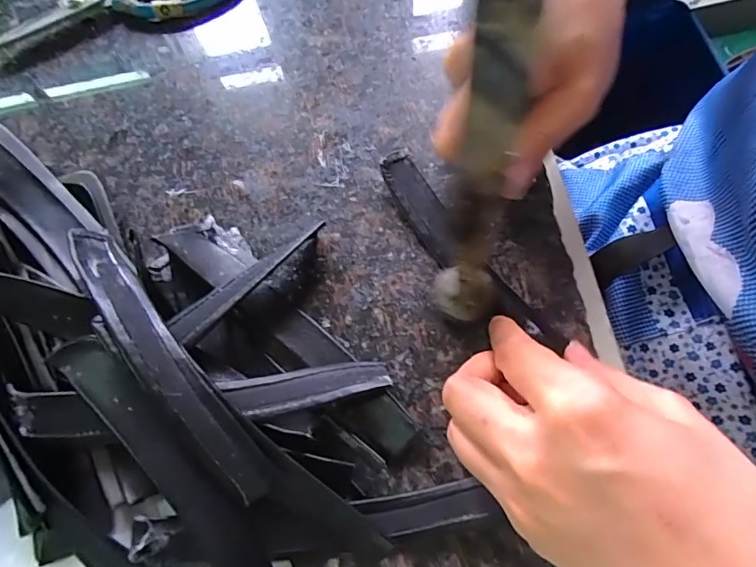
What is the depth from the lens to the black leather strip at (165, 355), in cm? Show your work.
Edge pixels: (72, 231), (256, 500)
Actual size across the line of sight ≈ 14.9 cm
Apparent size = sqrt((256 - 72)^2 + (500 - 231)^2) = 326 px
Focal length ≈ 470 px
Depth = focal length * actual size / apparent size = 470 * 14.9 / 326 = 21.5 cm
